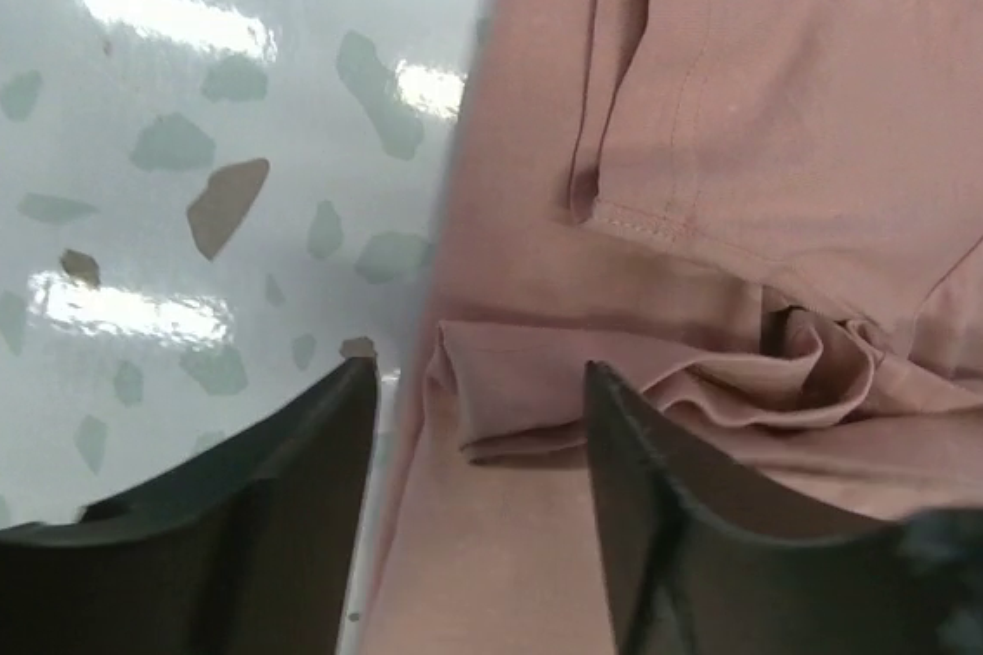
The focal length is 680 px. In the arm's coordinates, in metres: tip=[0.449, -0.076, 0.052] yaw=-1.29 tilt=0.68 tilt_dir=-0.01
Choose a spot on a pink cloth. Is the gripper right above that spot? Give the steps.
Pink cloth: at (775, 58)
Where the gripper would land: (467, 353)
Offset right in the picture ≈ 0.089 m
Offset up in the picture ≈ 0.072 m
Picture right, in the arm's axes = (cos(yaw), sin(yaw)) = (cos(-1.29), sin(-1.29)) = (0.277, -0.961)
Picture up, in the arm's axes = (-sin(yaw), cos(yaw)) = (0.961, 0.277)
Move = offset right * picture right + offset up * picture up = 0.089 * (0.277, -0.961) + 0.072 * (0.961, 0.277) = (0.094, -0.066) m
New position = tip + move = (0.449, -0.076) + (0.094, -0.066) = (0.543, -0.142) m
Length of the move = sqrt(0.094^2 + (-0.066)^2) = 0.115 m
Lined up (within 0.02 m)? 0.115 >= 0.02, so no
